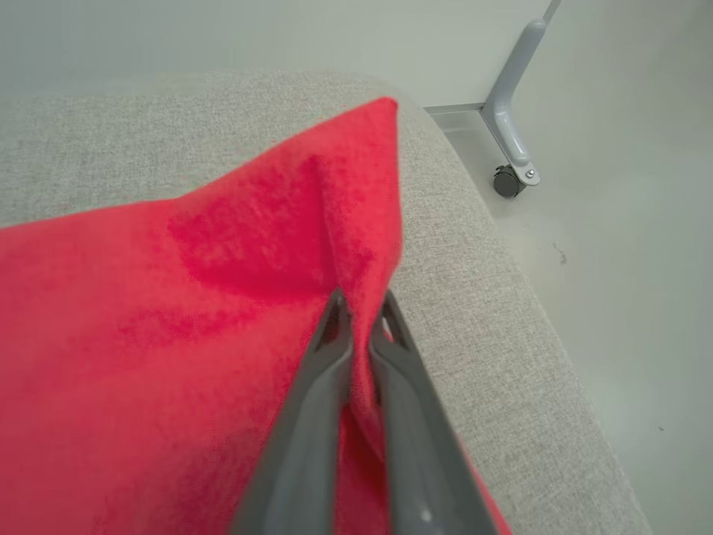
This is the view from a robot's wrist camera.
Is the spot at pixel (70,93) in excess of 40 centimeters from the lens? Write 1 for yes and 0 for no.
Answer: 0
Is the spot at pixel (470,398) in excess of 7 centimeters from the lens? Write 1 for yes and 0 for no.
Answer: 1
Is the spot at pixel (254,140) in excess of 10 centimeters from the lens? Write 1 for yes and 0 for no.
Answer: 1
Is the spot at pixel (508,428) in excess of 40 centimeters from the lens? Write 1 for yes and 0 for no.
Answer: 0
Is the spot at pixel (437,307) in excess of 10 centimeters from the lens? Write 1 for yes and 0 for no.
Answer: 1
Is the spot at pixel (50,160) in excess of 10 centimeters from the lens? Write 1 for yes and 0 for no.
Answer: 1
